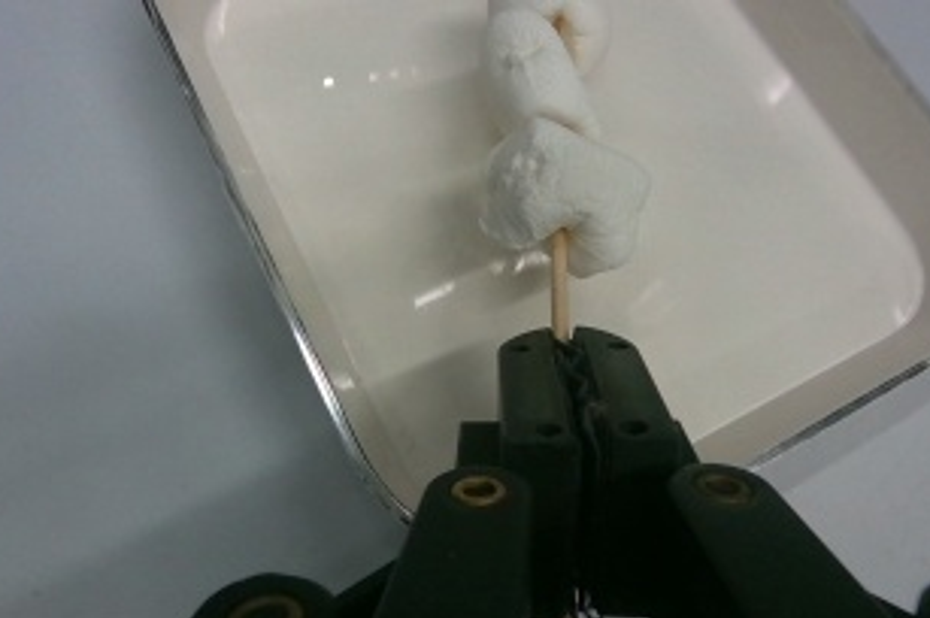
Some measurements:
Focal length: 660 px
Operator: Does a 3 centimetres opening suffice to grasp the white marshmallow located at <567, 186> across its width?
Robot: Yep
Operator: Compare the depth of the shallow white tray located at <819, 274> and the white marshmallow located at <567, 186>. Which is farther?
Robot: The shallow white tray
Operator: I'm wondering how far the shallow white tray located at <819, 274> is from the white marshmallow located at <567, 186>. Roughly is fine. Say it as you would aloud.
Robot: Nine centimetres
